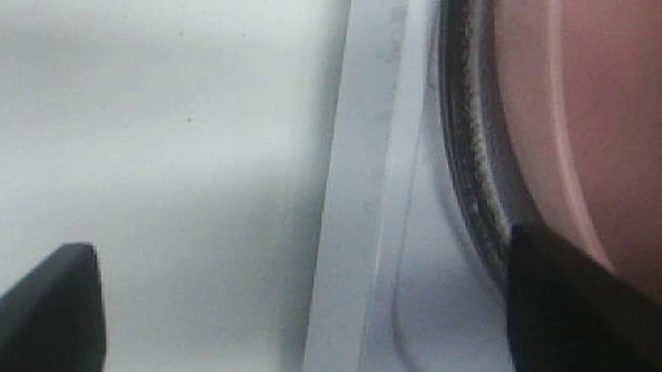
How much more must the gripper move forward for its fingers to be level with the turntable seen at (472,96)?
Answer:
Still 7 cm.
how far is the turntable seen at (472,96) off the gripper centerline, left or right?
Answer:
My estimate is 4 cm right.
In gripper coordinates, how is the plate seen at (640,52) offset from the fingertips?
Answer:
Go 9 cm right, 1 cm up and 9 cm forward.
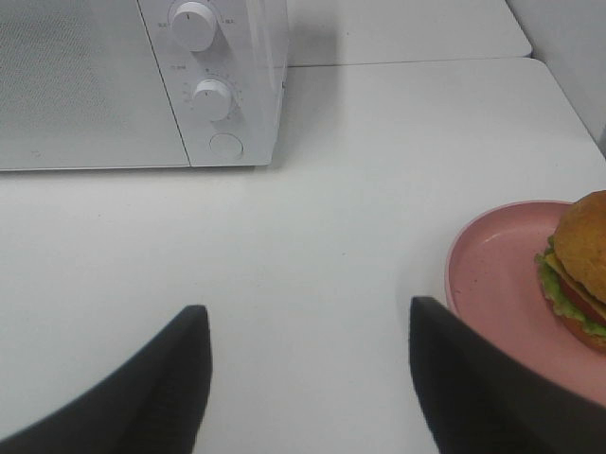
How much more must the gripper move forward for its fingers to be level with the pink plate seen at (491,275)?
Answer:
Still 26 cm.
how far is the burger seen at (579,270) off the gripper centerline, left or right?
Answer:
My estimate is 20 cm right.
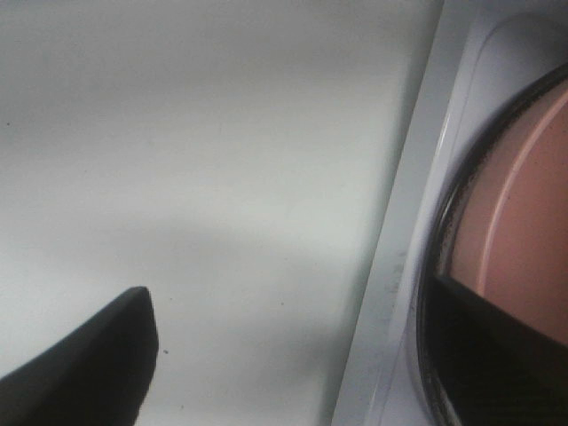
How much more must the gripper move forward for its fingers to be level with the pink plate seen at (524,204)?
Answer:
Still 9 cm.
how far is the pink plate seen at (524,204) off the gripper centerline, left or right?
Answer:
My estimate is 11 cm right.
